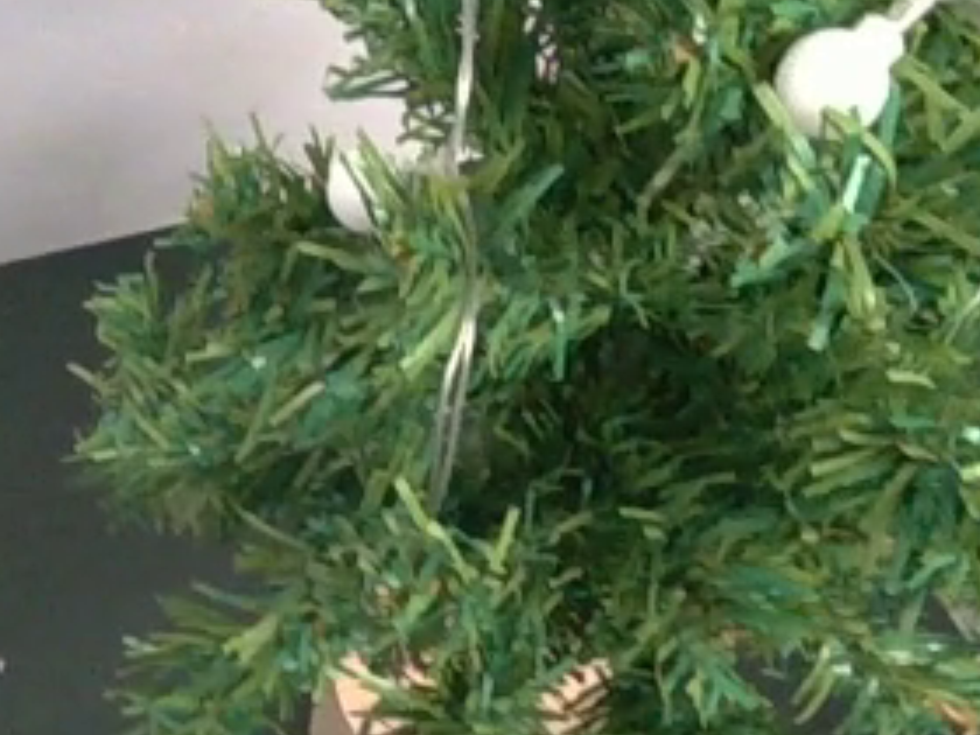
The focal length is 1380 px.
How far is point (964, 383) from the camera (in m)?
0.209
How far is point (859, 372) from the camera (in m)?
0.212
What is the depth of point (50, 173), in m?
0.569
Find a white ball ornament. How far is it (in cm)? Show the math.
Position in the image: (834, 68)
Opposite edges: (781, 94), (895, 62)
Apparent size = sqrt((895 - 781)^2 + (94 - 62)^2) = 118 px
Real size: about 1.7 cm
Distance = focal length * real size / apparent size = 1380 * 1.7 / 118 = 19.9 cm
